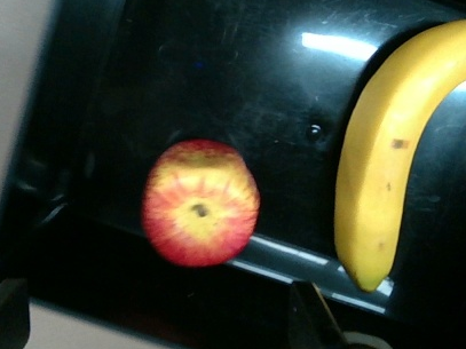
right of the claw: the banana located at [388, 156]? yes
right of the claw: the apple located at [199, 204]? yes
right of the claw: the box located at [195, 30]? yes
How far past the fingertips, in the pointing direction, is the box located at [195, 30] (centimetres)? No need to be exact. 14 cm
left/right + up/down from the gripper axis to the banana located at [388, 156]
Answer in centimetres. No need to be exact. right by 13 cm and up by 4 cm
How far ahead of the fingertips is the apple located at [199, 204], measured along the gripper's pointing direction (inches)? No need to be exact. 3 in
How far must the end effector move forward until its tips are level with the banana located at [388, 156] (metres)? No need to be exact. 0.10 m
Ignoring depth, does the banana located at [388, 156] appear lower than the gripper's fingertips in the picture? no
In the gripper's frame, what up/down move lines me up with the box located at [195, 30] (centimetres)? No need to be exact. up by 12 cm
